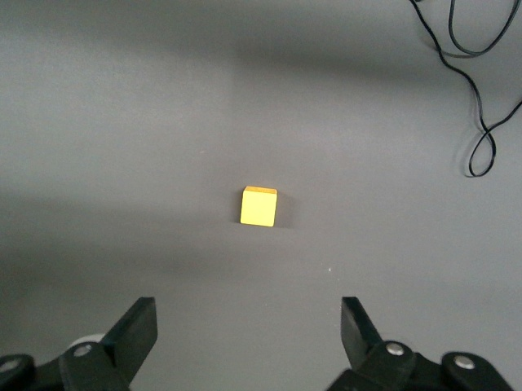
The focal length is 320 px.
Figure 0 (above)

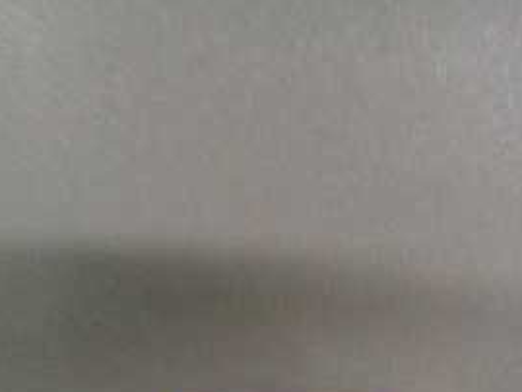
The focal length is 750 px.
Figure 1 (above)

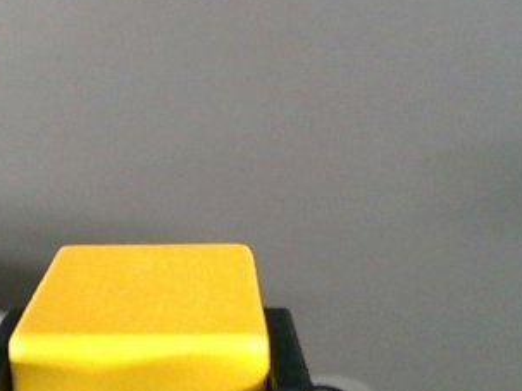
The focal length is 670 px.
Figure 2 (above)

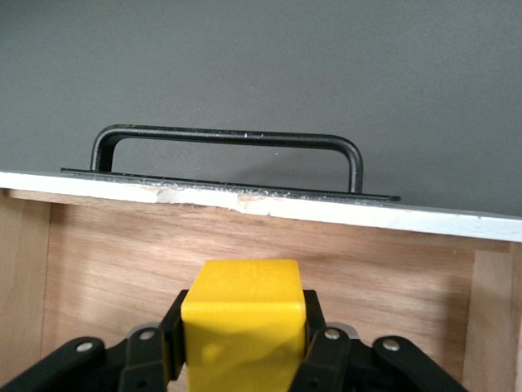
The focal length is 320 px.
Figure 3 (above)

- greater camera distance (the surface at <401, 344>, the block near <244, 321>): The block near <244, 321>
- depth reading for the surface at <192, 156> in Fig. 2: 20 inches
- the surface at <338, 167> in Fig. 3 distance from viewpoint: 12 inches
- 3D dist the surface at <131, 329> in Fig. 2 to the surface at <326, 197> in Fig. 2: 16 inches
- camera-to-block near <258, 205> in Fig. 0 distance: 18 inches
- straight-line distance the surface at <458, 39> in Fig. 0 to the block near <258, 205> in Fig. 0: 15 inches
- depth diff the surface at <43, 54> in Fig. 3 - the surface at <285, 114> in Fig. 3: 2 inches
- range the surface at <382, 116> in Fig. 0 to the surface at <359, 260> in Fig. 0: 9 inches
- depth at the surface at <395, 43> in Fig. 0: 19 inches
